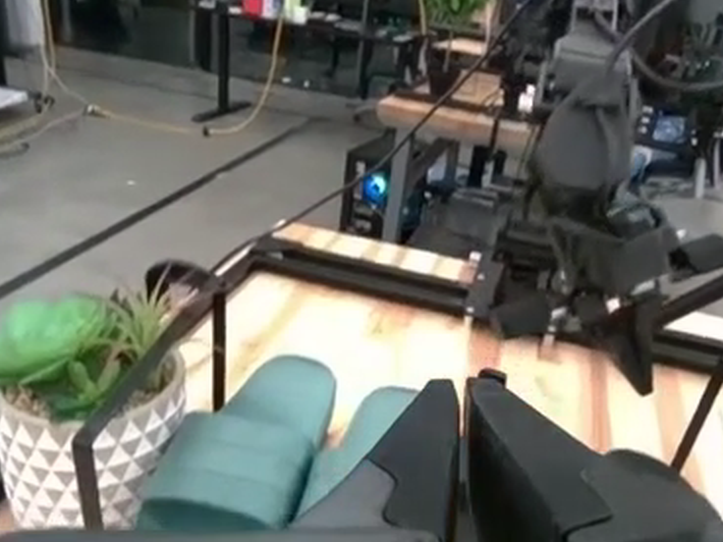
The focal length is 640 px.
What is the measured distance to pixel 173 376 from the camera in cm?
48.5

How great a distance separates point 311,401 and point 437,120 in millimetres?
1628

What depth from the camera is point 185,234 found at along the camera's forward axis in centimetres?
305.7

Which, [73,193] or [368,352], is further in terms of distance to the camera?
[73,193]

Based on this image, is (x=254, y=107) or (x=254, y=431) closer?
(x=254, y=431)

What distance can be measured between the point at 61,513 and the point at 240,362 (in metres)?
0.286

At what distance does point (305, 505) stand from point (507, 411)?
35.5 cm

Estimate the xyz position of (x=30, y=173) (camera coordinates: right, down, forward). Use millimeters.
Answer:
(-1768, -518, 3518)

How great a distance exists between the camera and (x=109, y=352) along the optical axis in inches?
17.94

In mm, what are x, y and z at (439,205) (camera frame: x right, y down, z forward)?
(395, -329, 3205)

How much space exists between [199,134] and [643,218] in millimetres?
4409

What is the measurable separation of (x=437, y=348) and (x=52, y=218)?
276.3 centimetres

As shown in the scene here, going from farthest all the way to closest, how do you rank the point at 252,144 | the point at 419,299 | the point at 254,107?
1. the point at 254,107
2. the point at 252,144
3. the point at 419,299

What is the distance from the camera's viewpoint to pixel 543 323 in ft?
1.572

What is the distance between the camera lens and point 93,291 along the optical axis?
8.256 ft

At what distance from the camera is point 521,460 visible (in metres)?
0.071

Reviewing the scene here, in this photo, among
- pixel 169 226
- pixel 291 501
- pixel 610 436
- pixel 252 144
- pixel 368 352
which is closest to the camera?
pixel 291 501

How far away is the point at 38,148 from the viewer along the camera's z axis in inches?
153.11

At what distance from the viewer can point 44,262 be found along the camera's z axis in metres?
2.684

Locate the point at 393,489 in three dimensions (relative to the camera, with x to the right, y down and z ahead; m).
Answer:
(0.003, 0.023, 0.065)

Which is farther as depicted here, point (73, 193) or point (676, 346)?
point (73, 193)

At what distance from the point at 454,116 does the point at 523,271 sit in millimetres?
1306

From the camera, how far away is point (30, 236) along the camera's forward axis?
2870mm
